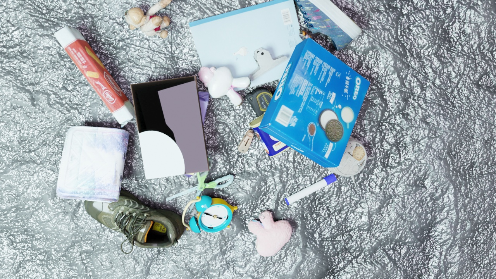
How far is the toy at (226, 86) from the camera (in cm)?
81.8
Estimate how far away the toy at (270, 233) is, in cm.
90.2
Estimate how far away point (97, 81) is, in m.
0.740
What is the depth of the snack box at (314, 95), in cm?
81.7
